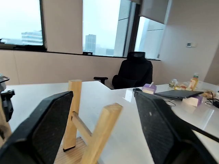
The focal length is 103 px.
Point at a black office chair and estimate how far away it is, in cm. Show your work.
Location: (134, 74)
Edge pixels: (119, 71), (152, 67)
Size in pixels = √((152 - 119)² + (71 - 67)²) = 33 px
Physical size ≈ 51.0 cm
Depth = focal length · physical size / size in pixels = 103 · 51.0 / 33 = 159.2 cm
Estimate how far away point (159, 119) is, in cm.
6.3
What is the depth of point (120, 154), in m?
0.344
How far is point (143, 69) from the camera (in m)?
1.515
